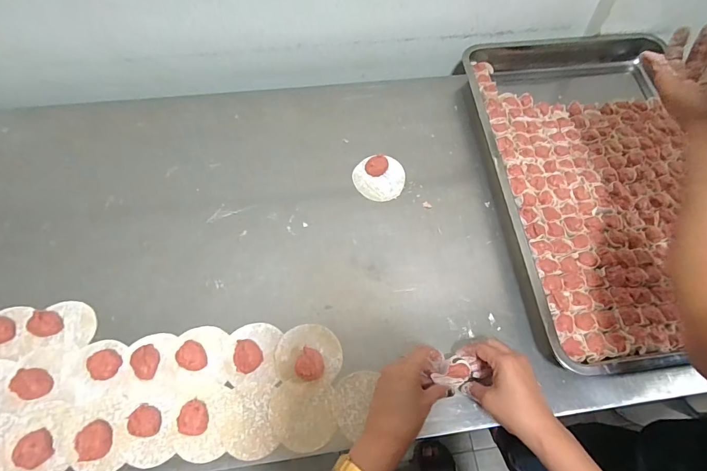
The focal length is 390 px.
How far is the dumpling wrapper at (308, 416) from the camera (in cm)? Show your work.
Edge pixels: (304, 382), (304, 454)
Actual size ~ 8.7 cm
Apparent size = 454 - 382 = 72 px
Distance = focal length * actual size / apparent size = 390 * 8.7 / 72 = 47.1 cm
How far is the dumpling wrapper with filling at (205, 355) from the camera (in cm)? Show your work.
Edge pixels: (201, 326), (201, 392)
Actual size ~ 8.4 cm
Apparent size = 392 - 326 = 66 px
Distance = focal length * actual size / apparent size = 390 * 8.4 / 66 = 49.6 cm
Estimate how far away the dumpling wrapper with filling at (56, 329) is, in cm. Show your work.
Edge pixels: (25, 327), (97, 324)
Actual size ~ 9.5 cm
Apparent size = sqrt((97 - 25)**2 + (327 - 324)**2) = 72 px
Distance = focal length * actual size / apparent size = 390 * 9.5 / 72 = 51.5 cm
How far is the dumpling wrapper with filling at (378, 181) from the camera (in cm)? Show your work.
Edge pixels: (351, 178), (405, 178)
Actual size ~ 8.7 cm
Apparent size = 405 - 351 = 54 px
Distance = focal length * actual size / apparent size = 390 * 8.7 / 54 = 62.8 cm
